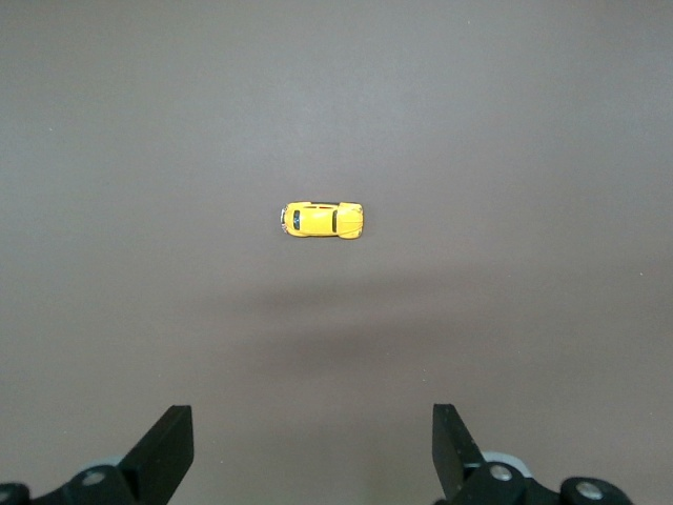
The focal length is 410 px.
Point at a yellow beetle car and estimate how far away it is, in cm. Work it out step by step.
Pixel: (323, 221)
Opposite edges: (281, 219), (363, 221)
Size in the image = √((363 − 281)² + (221 − 219)²) = 82 px
Real size ≈ 11.0 cm
Depth = focal length × real size / size in the image = 410 × 11.0 / 82 = 55.0 cm
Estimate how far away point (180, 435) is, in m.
0.139
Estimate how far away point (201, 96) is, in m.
0.532
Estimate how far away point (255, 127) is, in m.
0.540
